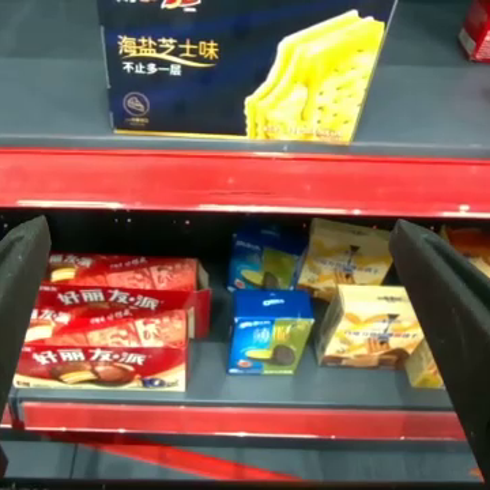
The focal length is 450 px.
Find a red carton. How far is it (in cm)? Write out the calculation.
Position in the image: (106, 334)
Opposite edges: (103, 387), (106, 288)
Apparent size = √((106 - 103)² + (387 - 288)²) = 99 px
Actual size ≈ 12.3 cm
Depth = focal length · actual size / apparent size = 450 · 12.3 / 99 = 55.9 cm
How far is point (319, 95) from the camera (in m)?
0.254
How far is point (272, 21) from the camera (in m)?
0.228
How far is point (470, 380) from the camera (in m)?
0.090
